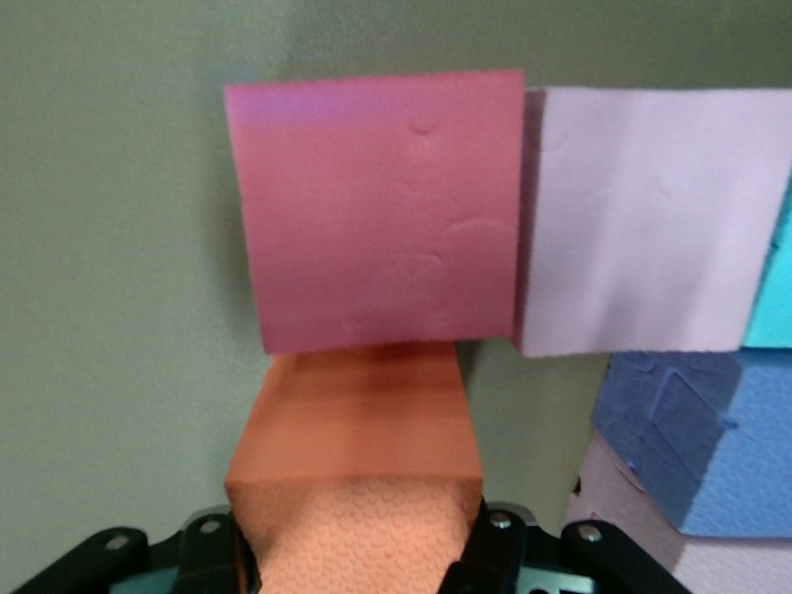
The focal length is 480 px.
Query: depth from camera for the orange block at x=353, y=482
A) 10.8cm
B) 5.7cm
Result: A) 10.8cm
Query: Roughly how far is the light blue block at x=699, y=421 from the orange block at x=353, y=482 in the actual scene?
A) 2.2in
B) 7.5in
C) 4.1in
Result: C) 4.1in
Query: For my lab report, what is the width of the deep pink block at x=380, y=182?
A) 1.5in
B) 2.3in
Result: B) 2.3in
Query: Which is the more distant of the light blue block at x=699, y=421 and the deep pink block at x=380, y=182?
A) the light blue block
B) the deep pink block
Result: A) the light blue block
